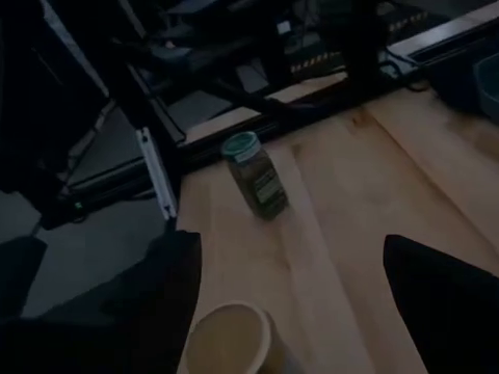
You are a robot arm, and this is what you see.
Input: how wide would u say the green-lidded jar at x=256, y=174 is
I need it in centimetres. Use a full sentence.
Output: For the green-lidded jar at x=256, y=174, the width is 4.7 centimetres.
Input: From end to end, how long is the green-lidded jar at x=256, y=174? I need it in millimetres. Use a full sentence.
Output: The maximum extent of the green-lidded jar at x=256, y=174 is roughly 112 millimetres.
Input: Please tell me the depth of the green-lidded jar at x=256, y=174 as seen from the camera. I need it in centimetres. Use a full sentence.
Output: In camera coordinates, the green-lidded jar at x=256, y=174 has a depth of 39.2 centimetres.
